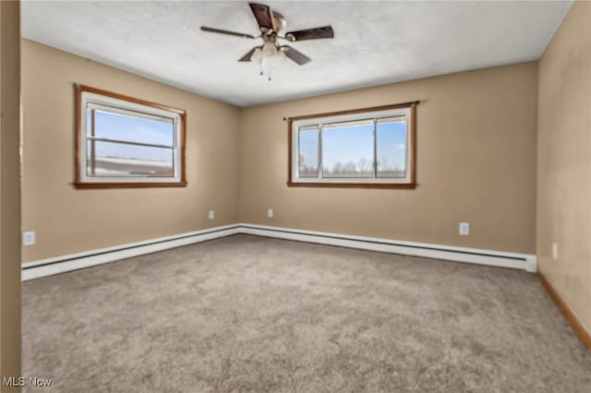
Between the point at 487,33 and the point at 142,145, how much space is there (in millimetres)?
4016

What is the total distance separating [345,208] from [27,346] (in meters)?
3.59

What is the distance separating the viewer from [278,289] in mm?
2553

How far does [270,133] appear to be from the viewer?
5.03 m

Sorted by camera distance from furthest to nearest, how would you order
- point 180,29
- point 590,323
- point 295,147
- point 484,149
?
point 295,147
point 484,149
point 180,29
point 590,323

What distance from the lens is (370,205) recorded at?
413cm

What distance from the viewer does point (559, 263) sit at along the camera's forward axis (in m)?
2.32

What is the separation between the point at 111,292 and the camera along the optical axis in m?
2.45

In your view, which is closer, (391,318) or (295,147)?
(391,318)

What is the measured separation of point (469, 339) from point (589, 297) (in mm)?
752

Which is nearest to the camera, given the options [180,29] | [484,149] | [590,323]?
[590,323]

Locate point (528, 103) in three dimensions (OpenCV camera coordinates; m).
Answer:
(2.52, -1.00, 3.14)

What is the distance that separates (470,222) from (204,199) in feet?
12.4

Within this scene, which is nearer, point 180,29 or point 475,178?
point 180,29

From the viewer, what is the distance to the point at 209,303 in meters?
2.24

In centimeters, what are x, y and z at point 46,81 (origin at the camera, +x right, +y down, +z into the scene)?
(-248, -115, 289)

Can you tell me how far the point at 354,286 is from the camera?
264cm

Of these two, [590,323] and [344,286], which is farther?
[344,286]

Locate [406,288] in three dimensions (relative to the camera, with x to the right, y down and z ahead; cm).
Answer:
(100, 83, 261)

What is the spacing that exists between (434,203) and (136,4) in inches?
145

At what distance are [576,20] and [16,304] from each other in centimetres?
326

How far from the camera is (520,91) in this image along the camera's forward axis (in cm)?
318

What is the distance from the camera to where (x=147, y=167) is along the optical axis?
155 inches
